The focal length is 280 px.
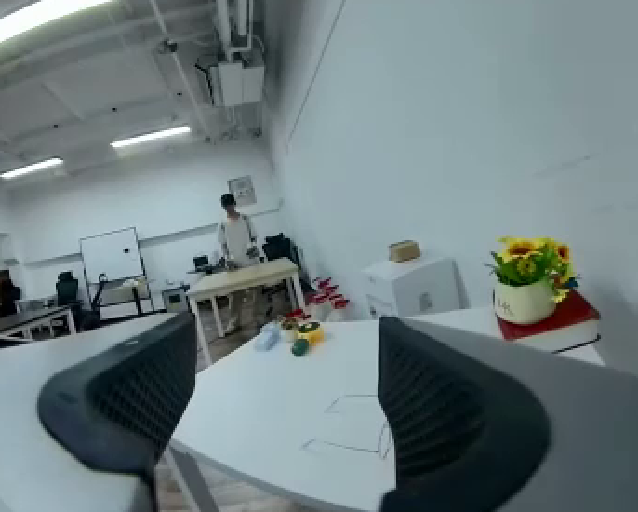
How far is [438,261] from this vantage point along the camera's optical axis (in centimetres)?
108.9

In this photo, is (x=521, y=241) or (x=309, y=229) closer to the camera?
(x=521, y=241)

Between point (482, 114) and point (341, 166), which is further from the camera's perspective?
point (341, 166)

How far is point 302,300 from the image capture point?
2.602 meters

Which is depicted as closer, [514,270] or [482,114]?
[514,270]

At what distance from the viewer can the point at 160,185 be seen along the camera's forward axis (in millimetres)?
4728

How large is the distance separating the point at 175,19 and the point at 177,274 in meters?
4.195

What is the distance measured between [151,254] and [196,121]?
259.7 centimetres

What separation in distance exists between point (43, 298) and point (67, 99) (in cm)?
409.9

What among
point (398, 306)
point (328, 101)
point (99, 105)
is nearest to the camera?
point (398, 306)

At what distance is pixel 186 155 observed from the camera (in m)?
4.825

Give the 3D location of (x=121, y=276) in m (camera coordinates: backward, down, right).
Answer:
(-4.536, 0.545, -3.555)

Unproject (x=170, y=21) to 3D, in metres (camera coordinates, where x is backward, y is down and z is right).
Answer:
(-2.010, -2.388, -1.543)

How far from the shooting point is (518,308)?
523mm

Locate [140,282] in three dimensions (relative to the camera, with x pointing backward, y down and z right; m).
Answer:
(-4.483, 0.594, -3.093)

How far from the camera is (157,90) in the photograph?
3.219m

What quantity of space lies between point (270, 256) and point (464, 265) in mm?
4183

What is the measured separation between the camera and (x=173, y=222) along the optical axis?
483.1 cm

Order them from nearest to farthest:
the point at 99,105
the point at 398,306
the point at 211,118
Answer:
the point at 398,306 → the point at 99,105 → the point at 211,118

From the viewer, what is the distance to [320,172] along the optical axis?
2.488 metres

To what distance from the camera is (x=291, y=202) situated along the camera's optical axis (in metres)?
4.381

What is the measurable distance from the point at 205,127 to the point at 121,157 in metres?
1.981

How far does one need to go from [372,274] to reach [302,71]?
1.925 meters
